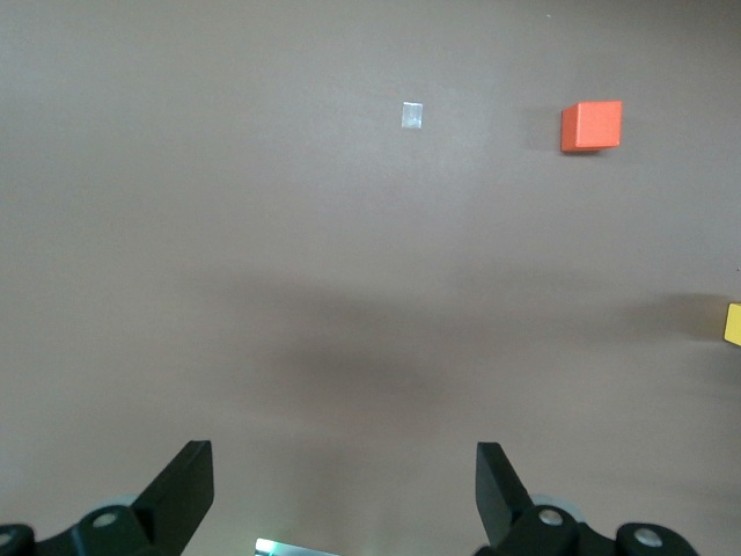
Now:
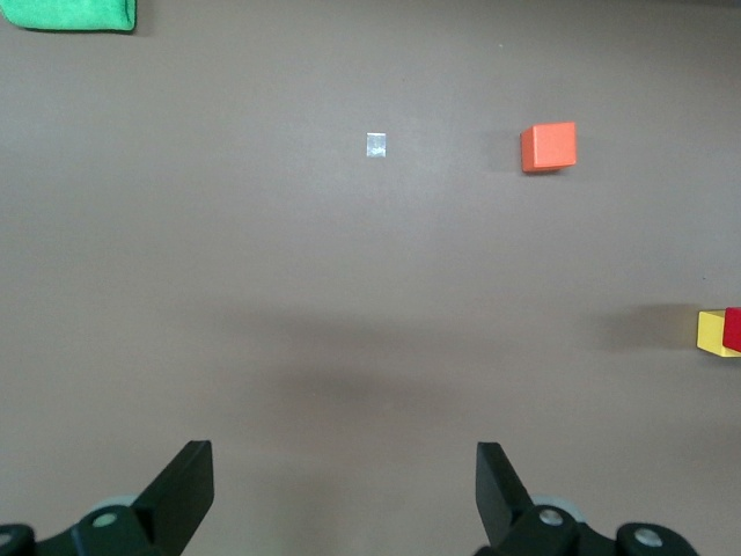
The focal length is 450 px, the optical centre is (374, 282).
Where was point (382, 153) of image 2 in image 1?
[418, 124]
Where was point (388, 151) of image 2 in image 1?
[424, 122]
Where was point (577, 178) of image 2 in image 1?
[616, 161]
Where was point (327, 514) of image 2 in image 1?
[341, 485]
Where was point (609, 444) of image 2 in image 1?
[626, 430]
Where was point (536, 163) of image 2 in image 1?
[578, 143]
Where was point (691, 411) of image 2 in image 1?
[712, 403]
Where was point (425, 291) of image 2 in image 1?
[453, 269]
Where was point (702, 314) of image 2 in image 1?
[732, 306]
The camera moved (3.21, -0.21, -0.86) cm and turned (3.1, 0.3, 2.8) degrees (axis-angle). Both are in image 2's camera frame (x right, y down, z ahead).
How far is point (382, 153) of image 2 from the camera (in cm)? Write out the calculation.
Match in image 1: (418, 124)
Lens distortion: small
With the camera's turn undone = (418, 124) rotated by (-3.1, -0.3, -2.8) degrees = (408, 149)
Parallax in x = 408 - 382 = 26 px
Pixels from centre = 408 - 374 = 34 px
Depth = (focal length * move right - pixels from centre * move ahead) / parallax = (450 * 3.21 - 34 * (-0.86)) / 26 = (1444.5 - (-29.24)) / 26 = 1473.74 / 26 = 56.7 cm
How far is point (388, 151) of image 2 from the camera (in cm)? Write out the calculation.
Match in image 1: (424, 122)
Lens distortion: small
With the camera's turn undone = (424, 122) rotated by (-3.1, -0.3, -2.8) degrees = (414, 147)
Parallax in x = 414 - 388 = 26 px
Pixels from centre = 414 - 374 = 40 px
Depth = (focal length * move right - pixels from centre * move ahead) / parallax = (450 * 3.21 - 40 * (-0.86)) / 26 = (1444.5 - (-34.4)) / 26 = 1478.9 / 26 = 56.9 cm
